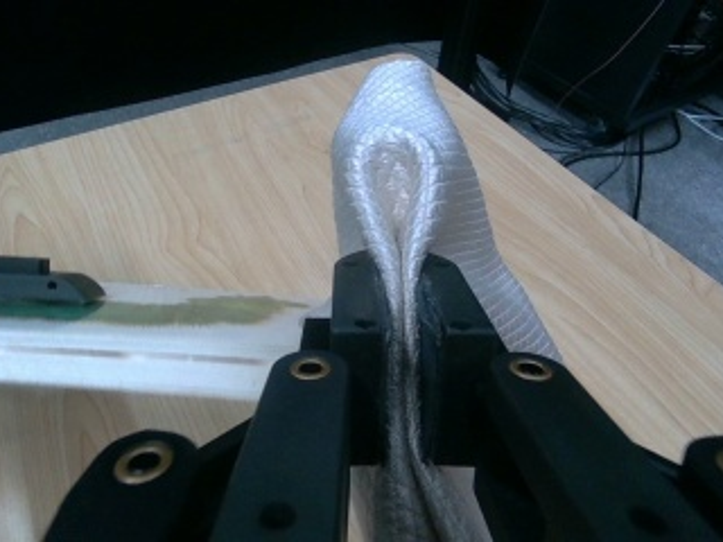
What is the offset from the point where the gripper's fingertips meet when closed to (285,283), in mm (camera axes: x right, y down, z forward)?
(-64, 3, 268)

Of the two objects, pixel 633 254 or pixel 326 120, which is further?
pixel 326 120

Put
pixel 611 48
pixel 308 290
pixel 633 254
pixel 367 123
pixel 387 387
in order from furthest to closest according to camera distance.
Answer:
1. pixel 611 48
2. pixel 633 254
3. pixel 308 290
4. pixel 367 123
5. pixel 387 387

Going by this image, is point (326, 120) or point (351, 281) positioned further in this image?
point (326, 120)

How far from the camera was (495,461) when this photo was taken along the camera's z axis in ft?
0.24

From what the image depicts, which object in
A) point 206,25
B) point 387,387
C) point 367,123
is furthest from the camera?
point 206,25

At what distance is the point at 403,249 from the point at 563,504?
6.3cm

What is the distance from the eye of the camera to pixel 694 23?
143.3 cm

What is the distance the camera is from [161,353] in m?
0.12

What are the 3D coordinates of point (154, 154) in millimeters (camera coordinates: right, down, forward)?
(-202, -114, 471)

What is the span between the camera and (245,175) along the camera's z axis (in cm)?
46.0

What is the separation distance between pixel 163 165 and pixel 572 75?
1.33 metres

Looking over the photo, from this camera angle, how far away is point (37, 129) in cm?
120.0

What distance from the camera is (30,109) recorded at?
45.46 inches

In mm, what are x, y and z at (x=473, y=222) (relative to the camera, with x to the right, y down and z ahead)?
(32, -14, 140)

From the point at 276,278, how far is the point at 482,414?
31.8cm

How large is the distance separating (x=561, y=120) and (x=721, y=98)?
0.70m

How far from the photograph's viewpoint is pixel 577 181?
48.7 cm

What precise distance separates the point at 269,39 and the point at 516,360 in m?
1.40

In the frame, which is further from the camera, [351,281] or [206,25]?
[206,25]

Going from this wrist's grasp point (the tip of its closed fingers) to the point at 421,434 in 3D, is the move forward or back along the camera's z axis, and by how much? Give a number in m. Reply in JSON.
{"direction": "back", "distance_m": 0.029}

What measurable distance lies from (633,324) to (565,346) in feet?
0.21

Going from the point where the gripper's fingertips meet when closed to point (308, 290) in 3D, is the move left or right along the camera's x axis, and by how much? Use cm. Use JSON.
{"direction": "left", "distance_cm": 4.6}

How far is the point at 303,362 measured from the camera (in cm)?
7.3

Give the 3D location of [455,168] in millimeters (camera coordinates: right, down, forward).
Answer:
(23, -26, 124)

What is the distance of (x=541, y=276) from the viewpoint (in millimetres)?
404

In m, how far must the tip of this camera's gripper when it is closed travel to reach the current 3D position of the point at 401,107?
0.06
